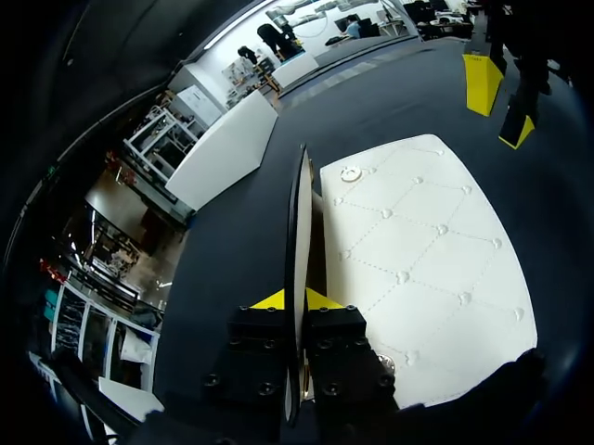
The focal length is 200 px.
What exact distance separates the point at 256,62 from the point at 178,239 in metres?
4.402

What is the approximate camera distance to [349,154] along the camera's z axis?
301 mm

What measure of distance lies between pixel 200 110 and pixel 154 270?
3.785m

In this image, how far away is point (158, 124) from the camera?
2.779 m

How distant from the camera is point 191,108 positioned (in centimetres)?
344.3

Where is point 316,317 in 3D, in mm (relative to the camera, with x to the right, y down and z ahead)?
(9, 44, 81)

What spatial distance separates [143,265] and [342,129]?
4800mm

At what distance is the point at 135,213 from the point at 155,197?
1.268m

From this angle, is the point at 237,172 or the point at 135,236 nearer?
the point at 237,172

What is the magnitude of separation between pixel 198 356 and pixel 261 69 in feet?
17.555

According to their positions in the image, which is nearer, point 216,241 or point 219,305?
point 219,305

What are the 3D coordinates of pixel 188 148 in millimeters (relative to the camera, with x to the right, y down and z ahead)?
(-2181, -1461, 3359)

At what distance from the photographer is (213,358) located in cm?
21.7

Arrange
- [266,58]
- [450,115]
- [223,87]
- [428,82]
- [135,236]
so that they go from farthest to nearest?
[223,87] > [266,58] > [135,236] > [428,82] > [450,115]

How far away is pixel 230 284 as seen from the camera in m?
0.291

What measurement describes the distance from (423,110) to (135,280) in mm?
5011

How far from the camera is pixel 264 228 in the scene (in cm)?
32.0

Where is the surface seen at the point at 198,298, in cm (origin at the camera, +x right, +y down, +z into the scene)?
(-19.0, 14.9, 32.5)

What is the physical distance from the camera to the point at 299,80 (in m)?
1.098

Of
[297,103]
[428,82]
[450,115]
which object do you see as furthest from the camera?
[297,103]

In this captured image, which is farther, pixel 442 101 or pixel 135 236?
pixel 135 236

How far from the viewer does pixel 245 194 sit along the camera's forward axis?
1.445 feet

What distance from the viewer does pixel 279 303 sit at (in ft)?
0.328
